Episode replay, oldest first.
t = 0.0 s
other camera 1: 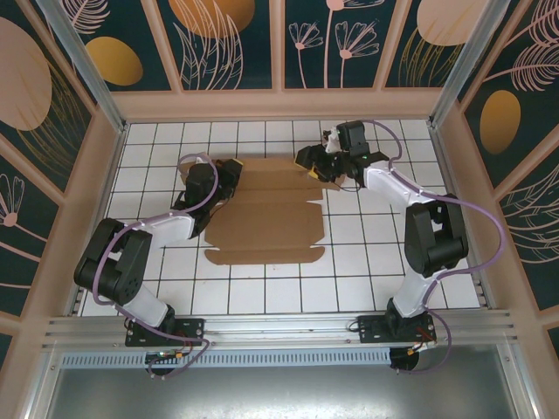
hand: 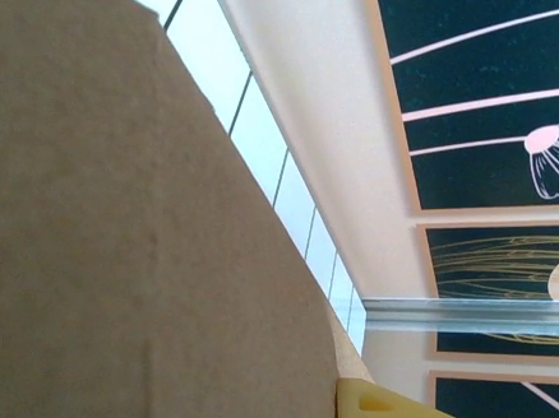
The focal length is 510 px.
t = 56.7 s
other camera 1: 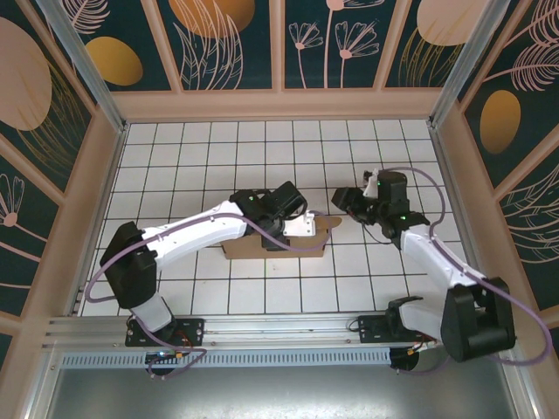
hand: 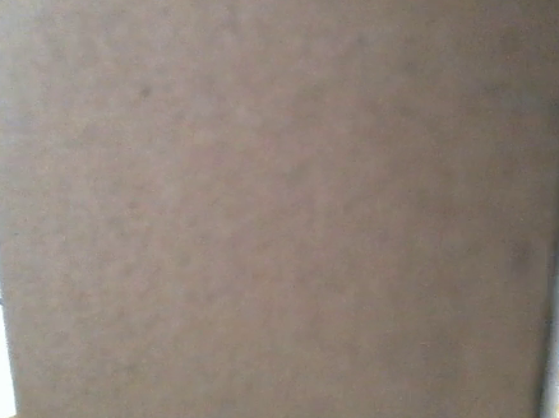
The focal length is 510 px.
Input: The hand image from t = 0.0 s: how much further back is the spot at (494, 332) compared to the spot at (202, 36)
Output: roughly 41.6 cm
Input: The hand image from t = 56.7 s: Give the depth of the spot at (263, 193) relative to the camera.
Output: roughly 5.0 cm
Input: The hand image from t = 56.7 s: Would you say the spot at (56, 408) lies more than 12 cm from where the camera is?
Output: no
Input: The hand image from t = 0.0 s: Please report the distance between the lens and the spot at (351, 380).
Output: roughly 8.7 cm
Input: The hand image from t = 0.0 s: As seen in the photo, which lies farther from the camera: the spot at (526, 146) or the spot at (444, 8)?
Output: the spot at (526, 146)
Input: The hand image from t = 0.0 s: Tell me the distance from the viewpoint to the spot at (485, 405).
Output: roughly 73.6 cm
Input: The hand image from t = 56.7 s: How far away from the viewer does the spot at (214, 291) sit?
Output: roughly 5.3 cm
